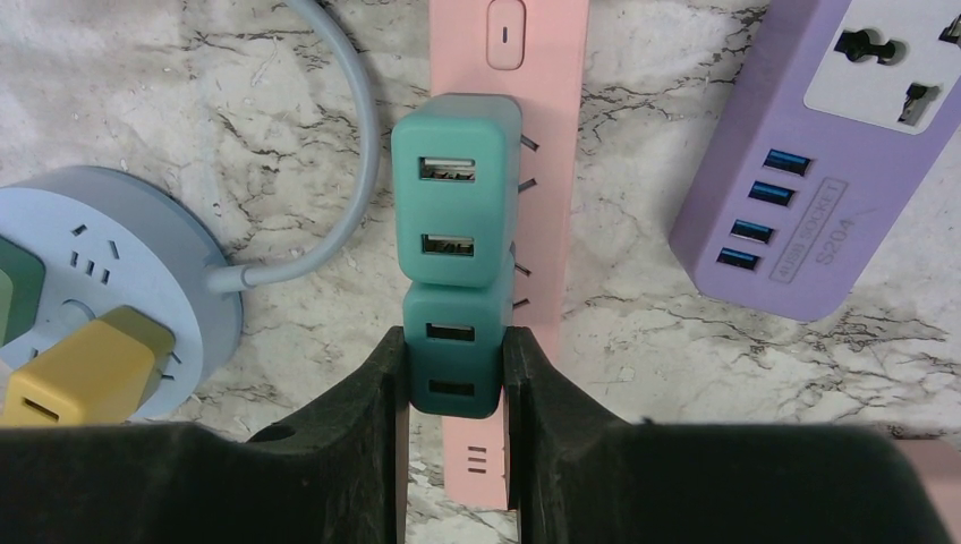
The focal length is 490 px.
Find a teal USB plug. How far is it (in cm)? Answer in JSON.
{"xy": [455, 316], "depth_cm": 12.2}
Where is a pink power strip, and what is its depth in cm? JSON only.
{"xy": [505, 42], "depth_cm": 13.5}
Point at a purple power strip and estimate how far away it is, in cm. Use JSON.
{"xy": [809, 178], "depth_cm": 13.9}
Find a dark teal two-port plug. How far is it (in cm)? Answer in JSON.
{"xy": [455, 141], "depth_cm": 10.3}
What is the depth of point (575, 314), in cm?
20.2
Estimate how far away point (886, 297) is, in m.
0.182
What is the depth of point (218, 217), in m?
0.203
